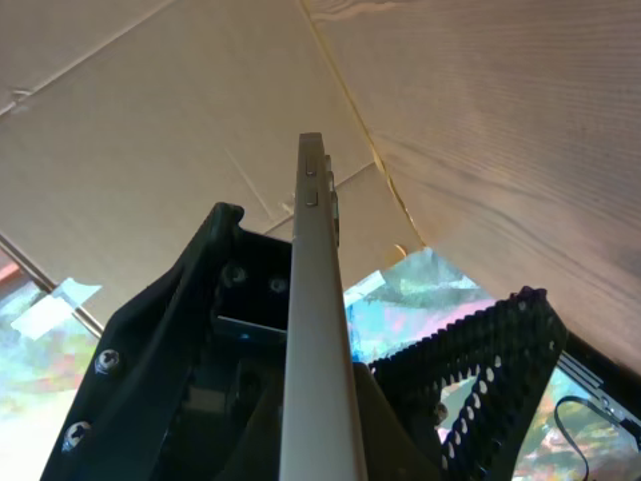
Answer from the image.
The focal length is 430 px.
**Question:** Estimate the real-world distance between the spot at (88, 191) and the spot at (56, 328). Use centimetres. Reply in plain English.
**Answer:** Roughly 26.4cm.

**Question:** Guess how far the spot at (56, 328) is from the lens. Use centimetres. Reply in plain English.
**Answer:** It's 74.7cm away.

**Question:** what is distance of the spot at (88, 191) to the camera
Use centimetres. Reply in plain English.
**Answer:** About 67.0cm.

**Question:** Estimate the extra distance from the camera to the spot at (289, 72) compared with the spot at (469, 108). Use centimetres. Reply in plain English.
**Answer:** 28.7cm behind.

